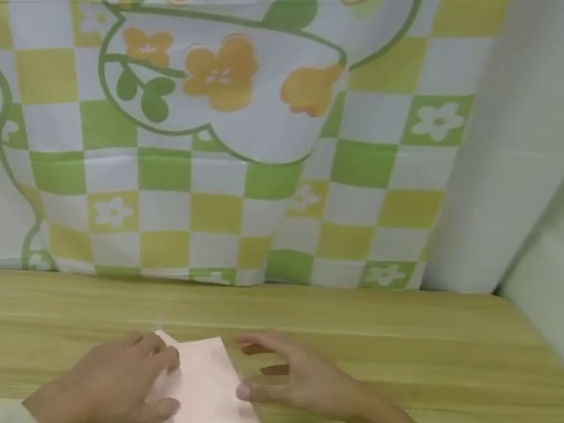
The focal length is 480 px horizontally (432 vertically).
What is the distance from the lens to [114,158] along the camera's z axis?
0.62 metres

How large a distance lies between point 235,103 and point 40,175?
280 millimetres

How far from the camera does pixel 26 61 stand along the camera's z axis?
0.51m

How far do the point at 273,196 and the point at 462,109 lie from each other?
9.55 inches

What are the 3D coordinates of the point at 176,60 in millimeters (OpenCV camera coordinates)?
(-120, -197, 554)

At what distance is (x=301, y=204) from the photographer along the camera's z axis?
0.74m

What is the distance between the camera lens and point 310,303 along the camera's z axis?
75.0cm

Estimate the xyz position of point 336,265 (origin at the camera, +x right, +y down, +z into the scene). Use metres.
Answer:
(0.078, 0.091, 0.790)

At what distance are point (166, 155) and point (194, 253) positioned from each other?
17.4 centimetres

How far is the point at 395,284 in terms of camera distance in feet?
2.72

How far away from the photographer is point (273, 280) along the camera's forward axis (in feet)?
2.66

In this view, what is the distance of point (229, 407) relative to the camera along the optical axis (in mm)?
506

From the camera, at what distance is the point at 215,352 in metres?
0.57

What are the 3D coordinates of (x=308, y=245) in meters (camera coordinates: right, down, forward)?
(0.037, 0.057, 0.770)

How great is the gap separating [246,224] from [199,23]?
302 mm

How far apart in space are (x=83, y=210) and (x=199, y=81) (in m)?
0.25

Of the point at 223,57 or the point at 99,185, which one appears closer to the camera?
the point at 223,57

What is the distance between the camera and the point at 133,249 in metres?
0.70

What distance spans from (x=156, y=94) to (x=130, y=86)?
3.4 centimetres
